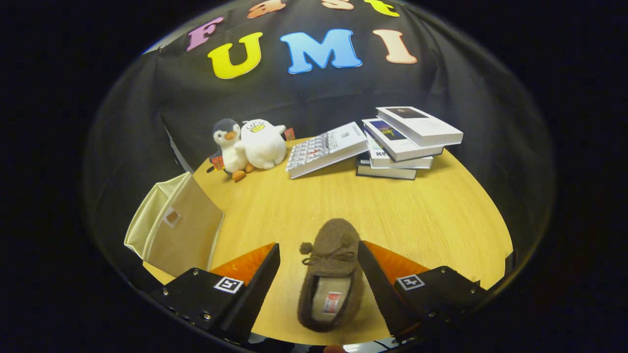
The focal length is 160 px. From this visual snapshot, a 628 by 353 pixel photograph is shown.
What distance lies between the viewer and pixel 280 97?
2.150 ft

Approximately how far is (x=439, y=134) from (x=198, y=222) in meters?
0.620

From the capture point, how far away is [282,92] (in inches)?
25.12

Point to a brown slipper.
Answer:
(330, 274)

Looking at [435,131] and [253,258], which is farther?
[435,131]

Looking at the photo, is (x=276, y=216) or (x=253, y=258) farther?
(x=276, y=216)

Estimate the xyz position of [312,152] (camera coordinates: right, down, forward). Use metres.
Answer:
(-0.017, -0.101, 0.463)

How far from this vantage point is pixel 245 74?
0.554 m

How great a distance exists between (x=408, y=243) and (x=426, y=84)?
2.836 ft

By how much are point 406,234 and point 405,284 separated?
9.53 inches

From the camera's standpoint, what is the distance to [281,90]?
63.3 centimetres

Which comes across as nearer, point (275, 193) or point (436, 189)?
point (436, 189)

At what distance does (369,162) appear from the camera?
0.405 meters

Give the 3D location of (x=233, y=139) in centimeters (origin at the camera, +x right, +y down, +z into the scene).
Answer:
(-28.4, -16.5, 47.2)

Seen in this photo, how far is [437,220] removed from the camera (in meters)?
0.263

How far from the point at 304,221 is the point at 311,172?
0.607 feet

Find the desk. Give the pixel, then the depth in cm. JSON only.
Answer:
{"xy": [416, 215], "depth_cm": 28.9}

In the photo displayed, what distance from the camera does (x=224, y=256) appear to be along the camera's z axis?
0.290 meters

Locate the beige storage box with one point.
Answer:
(179, 227)

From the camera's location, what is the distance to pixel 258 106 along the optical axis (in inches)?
26.75
